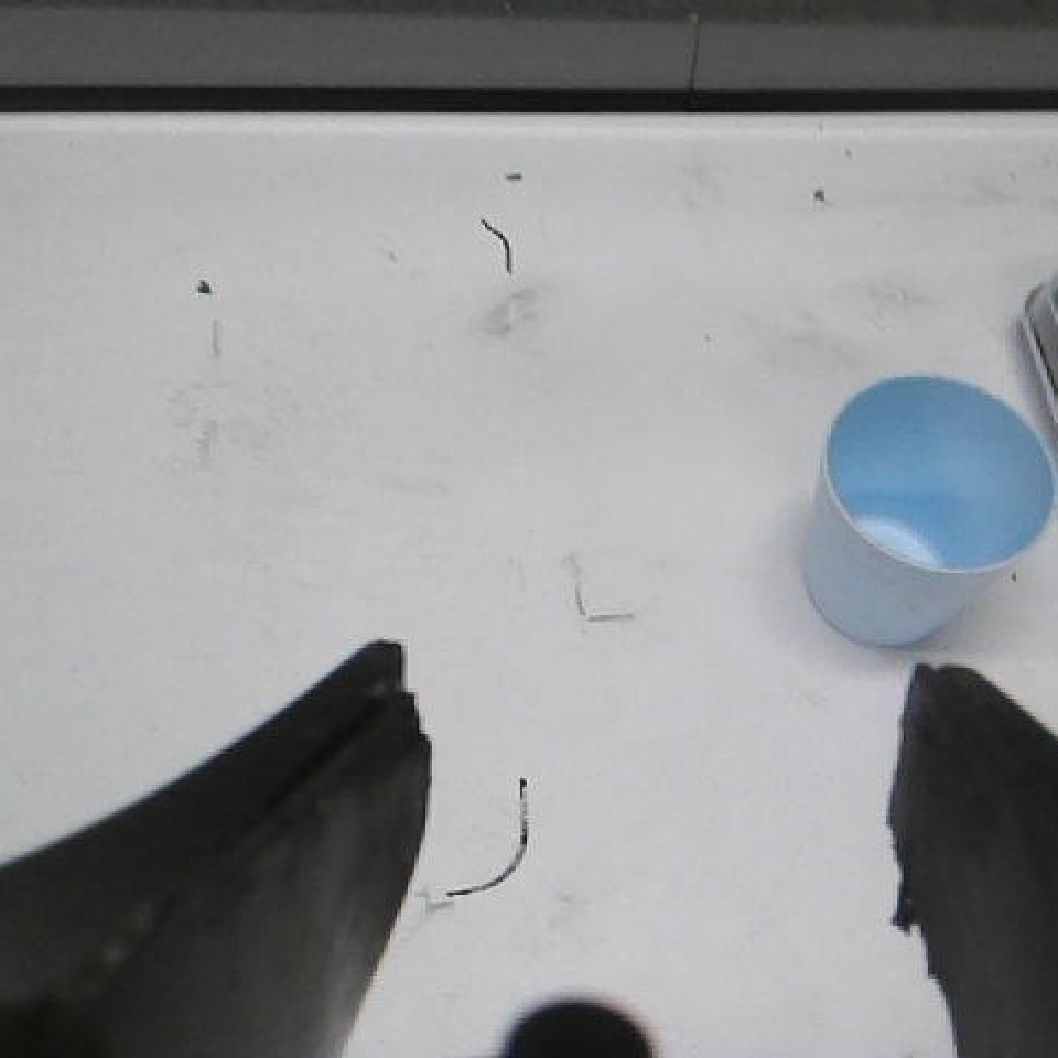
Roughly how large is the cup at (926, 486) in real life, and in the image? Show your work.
Physical size ≈ 9.7 cm
Endpoints: (813, 600), (1006, 407)
Size in the image = √((1006 − 813)² + (600 − 407)²) = 273 px
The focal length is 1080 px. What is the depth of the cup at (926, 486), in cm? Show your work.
Distance = focal length × physical size ÷ size in the image = 1080 × 9.7 ÷ 273 = 38.4 cm
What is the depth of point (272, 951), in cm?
8.0
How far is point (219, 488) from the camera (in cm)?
41.2
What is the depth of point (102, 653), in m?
0.37
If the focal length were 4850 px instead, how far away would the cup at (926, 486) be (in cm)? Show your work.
Distance = focal length × physical size ÷ size in the image = 4850 × 9.7 ÷ 273 = 172.3 cm
